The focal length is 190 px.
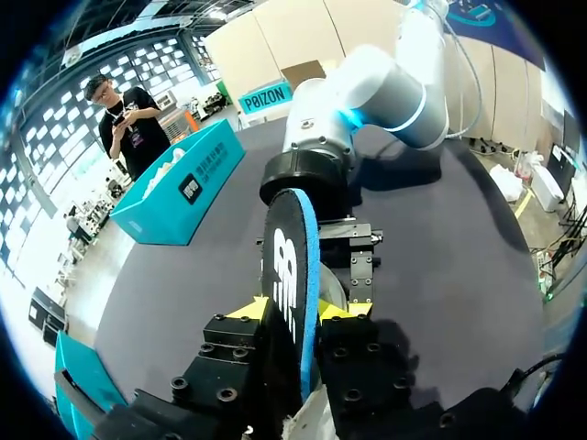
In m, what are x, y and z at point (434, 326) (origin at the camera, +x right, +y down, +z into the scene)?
(0.153, 0.110, 0.145)

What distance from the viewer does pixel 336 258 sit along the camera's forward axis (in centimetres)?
24.7

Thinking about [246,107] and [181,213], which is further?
[246,107]

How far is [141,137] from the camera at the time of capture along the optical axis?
2.987ft

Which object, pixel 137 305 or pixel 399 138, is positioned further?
pixel 137 305

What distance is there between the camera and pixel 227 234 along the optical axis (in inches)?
13.89

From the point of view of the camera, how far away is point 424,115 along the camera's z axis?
0.568ft

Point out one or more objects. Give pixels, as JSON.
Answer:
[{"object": "insole", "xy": [291, 261]}]

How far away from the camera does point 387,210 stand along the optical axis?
0.880 feet

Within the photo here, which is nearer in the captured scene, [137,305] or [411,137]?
[411,137]

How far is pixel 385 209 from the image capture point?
271 mm

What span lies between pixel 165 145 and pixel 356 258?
58.22 inches

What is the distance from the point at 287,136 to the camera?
0.758ft

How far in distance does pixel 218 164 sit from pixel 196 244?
0.227m

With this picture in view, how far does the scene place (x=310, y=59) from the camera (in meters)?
1.402

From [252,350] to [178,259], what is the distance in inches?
14.25

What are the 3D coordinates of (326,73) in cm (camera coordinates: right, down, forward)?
(24.8, -106.2, 104.4)

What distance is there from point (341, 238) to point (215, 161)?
0.416 m
